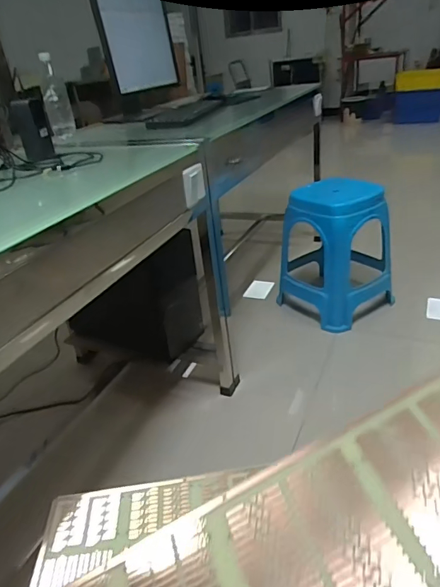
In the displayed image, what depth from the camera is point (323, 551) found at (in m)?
0.27

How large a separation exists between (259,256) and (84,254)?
1.67 metres

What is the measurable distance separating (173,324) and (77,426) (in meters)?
0.38

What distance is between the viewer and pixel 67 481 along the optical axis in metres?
1.06

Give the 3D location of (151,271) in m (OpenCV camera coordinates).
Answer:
(-0.197, -0.064, 1.276)

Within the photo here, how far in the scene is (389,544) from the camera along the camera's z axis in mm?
257

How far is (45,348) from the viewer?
148.0 cm

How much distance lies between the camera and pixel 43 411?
144.2 cm

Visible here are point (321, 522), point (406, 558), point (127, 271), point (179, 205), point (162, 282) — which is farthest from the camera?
point (162, 282)

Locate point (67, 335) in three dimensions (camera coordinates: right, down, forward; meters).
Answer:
(-0.543, 0.149, 1.578)

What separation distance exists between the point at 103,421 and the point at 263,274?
1.43 metres

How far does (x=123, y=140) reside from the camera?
1.61 metres

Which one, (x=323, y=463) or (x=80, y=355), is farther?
(x=80, y=355)

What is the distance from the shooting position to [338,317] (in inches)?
62.53

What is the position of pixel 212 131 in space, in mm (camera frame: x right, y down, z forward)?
(-31, -639, 1748)

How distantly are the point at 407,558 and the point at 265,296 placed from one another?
2215mm

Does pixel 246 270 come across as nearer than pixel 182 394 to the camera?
No

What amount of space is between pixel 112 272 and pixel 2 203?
1.302 ft

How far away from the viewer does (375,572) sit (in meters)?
0.25

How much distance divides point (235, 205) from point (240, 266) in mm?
331

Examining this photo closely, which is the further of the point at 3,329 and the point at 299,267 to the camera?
the point at 299,267

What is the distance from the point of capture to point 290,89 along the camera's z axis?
6.203 ft

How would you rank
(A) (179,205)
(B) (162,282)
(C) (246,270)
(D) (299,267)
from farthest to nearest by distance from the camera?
(C) (246,270), (D) (299,267), (B) (162,282), (A) (179,205)
